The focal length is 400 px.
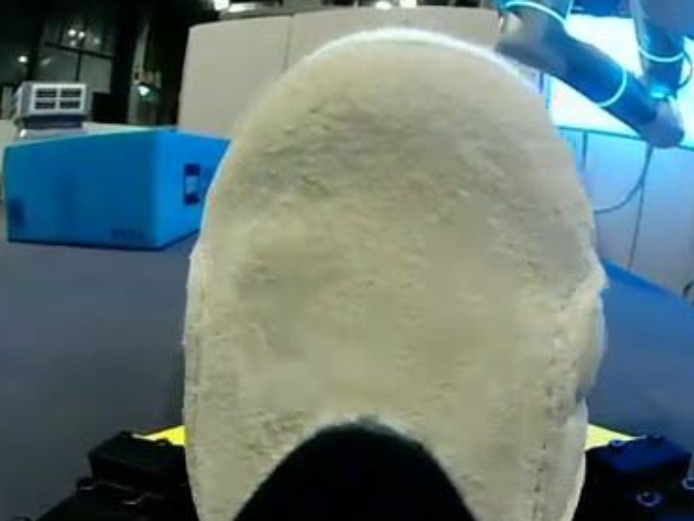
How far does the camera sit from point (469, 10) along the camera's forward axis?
6.245 feet

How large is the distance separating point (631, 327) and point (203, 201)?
1.851ft

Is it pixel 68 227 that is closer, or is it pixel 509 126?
pixel 509 126

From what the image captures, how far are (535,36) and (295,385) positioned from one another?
0.614m

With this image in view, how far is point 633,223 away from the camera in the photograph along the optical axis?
1984 millimetres

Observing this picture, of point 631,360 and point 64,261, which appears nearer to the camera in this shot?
point 631,360

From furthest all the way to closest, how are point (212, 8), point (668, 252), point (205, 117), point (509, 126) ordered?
point (212, 8)
point (205, 117)
point (668, 252)
point (509, 126)

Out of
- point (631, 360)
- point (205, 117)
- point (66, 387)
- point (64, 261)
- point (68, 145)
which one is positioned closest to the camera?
point (66, 387)

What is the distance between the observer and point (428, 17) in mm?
2004

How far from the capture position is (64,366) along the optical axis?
176 millimetres

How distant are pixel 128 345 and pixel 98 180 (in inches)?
11.94

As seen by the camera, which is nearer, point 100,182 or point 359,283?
point 359,283

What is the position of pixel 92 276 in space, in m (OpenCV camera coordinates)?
(-0.249, 0.014, 0.329)

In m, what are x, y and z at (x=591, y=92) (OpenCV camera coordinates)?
(0.415, -0.297, 0.547)

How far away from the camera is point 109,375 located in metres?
0.178

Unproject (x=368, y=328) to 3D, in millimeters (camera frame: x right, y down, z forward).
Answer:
(3, 9, 50)

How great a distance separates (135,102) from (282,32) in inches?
159.58

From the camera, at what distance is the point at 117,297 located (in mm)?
285

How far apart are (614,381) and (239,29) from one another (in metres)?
2.918

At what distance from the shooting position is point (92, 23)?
14.600ft

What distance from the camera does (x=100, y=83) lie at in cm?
480.0

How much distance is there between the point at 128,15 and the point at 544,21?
6.672 metres

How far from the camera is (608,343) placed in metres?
0.244
